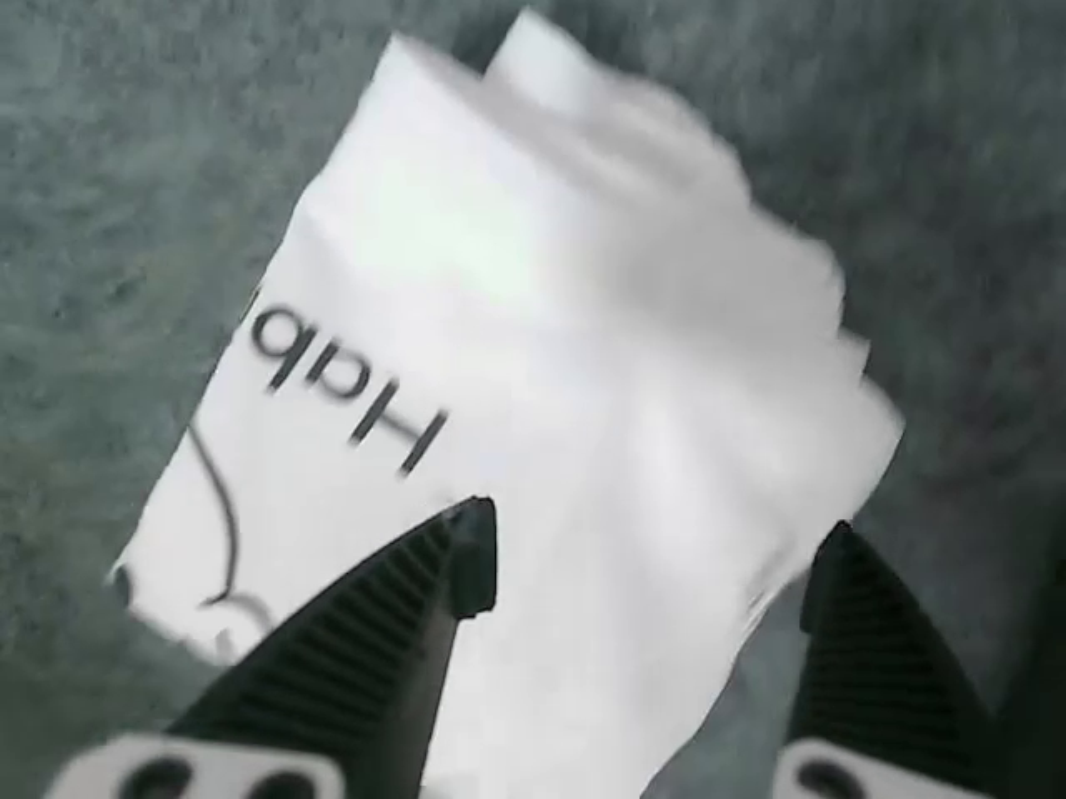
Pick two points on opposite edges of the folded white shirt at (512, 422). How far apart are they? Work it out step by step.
True span ≈ 16.3 cm
Edge pixels: (264, 273), (785, 587)
Span in the image = sqrt((785 - 264)^2 + (587 - 273)^2) = 608 px
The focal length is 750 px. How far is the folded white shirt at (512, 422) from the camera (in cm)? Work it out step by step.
Distance = focal length * true span / span in the image = 750 * 16.3 / 608 = 20.1 cm
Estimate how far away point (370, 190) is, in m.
0.198
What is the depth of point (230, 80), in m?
0.208
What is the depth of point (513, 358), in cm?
20.1
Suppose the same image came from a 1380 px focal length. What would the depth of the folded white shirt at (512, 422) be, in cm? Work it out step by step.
Distance = focal length * true span / span in the image = 1380 * 16.3 / 608 = 37.0 cm
